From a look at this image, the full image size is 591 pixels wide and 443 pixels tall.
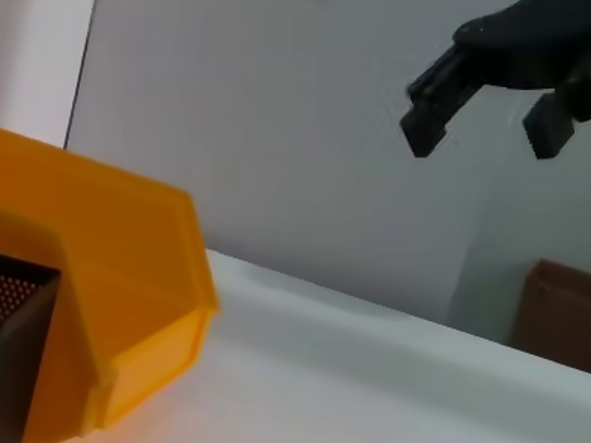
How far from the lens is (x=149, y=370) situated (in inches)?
18.46

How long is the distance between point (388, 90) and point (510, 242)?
210.1 cm

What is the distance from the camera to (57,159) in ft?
1.746

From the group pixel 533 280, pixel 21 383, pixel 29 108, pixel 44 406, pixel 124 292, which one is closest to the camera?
pixel 21 383

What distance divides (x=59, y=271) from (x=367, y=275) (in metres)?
0.516

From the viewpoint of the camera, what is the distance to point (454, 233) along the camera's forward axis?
85.4 cm

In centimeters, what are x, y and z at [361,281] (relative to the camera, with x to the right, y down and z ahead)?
(6.3, 5.8, 87.1)

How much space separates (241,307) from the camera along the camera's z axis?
0.715m

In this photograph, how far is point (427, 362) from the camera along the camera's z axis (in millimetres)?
708

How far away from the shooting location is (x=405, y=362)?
69.5 cm

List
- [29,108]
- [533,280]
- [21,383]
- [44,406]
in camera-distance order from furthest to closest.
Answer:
1. [533,280]
2. [29,108]
3. [44,406]
4. [21,383]

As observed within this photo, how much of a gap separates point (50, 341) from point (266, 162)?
0.473m

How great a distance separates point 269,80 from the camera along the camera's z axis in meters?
0.841

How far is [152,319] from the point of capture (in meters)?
0.525

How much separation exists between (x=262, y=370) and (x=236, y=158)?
0.296 m

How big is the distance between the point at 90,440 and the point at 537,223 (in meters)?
2.486

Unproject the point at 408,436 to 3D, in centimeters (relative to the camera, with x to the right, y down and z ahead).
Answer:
(7.1, 13.5, 57.5)

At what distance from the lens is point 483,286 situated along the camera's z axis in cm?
288.6

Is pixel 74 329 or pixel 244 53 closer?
pixel 74 329

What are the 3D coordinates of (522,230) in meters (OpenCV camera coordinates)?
(0.700, 0.028, 2.823)

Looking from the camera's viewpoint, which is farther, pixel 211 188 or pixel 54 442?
pixel 211 188

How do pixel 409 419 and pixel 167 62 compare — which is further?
pixel 167 62

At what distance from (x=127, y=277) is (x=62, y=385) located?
12.7cm
